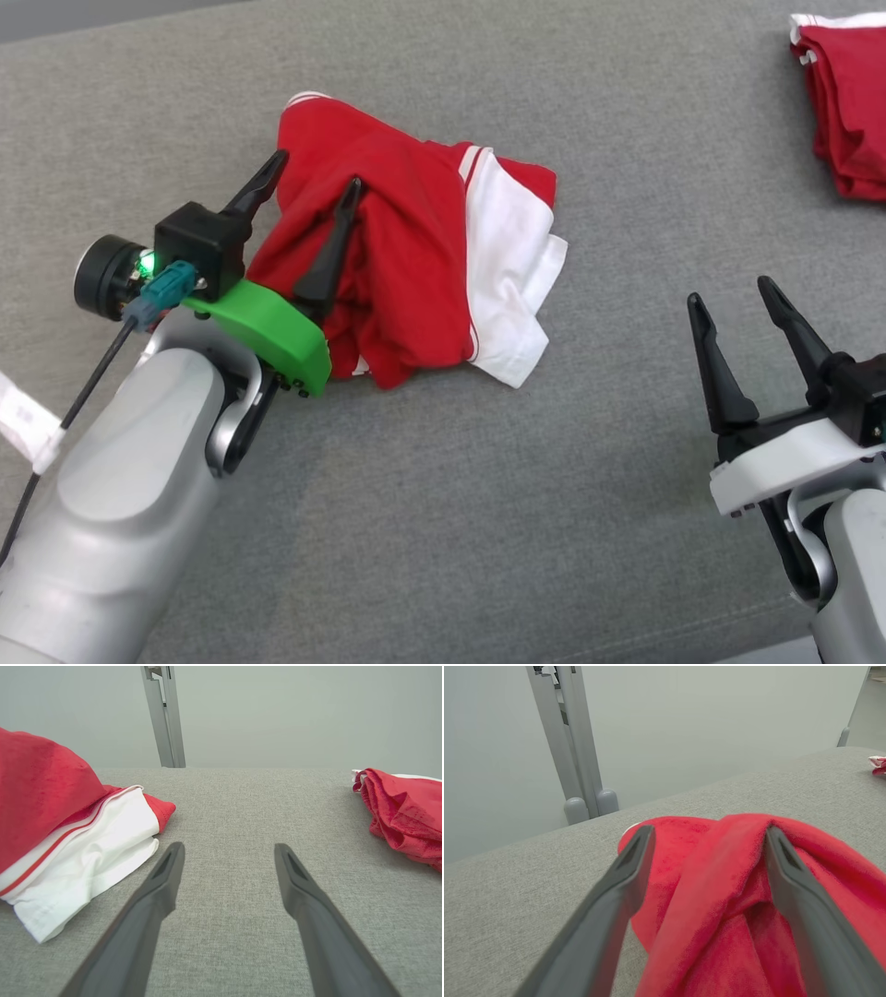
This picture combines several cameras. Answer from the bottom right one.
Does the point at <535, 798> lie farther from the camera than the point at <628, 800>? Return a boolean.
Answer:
False
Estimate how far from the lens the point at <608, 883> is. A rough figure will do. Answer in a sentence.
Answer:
Measured from the camera, the point at <608, 883> is 8 cm away.
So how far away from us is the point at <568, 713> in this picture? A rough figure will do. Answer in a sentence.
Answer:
From where the picture was taken, the point at <568, 713> is about 47 cm away.
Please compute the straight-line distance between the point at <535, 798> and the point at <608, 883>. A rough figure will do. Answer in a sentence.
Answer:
The straight-line distance between the point at <535, 798> and the point at <608, 883> is 50 cm.
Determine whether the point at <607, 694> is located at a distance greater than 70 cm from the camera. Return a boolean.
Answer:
False
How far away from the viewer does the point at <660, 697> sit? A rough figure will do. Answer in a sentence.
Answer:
Looking through the camera, the point at <660, 697> is about 52 cm away.
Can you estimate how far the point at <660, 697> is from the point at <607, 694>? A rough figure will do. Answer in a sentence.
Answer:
Measured point to point, the point at <607, 694> and the point at <660, 697> are 11 cm apart.
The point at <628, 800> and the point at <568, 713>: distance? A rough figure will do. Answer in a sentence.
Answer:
The estimated distance from the point at <568, 713> to the point at <628, 800> is 22 cm.
